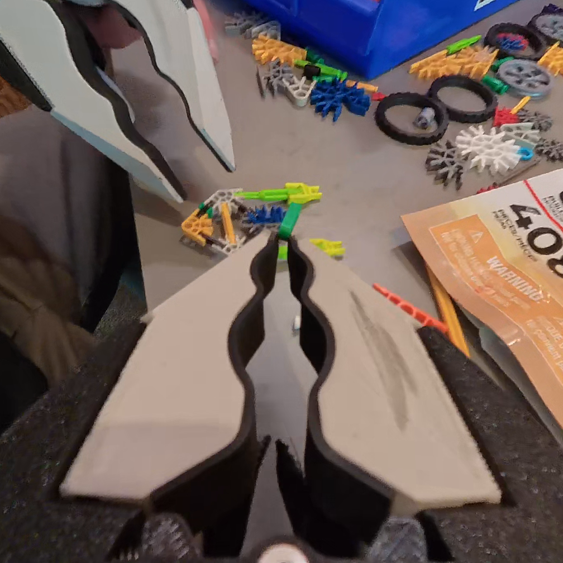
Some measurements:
farther from camera: the spot at x=511, y=114 or the spot at x=200, y=263?
The spot at x=511, y=114.
Nearer to camera: the yellow rod at x=444, y=306, or the spot at x=127, y=244?
The yellow rod at x=444, y=306.
How far are the yellow rod at x=444, y=306 and the spot at x=508, y=244 from each other?
5.5 cm.
Find the depth of the spot at x=259, y=175.
25.1 cm.
Camera-to-spot at x=353, y=104 range?
28.2 cm.
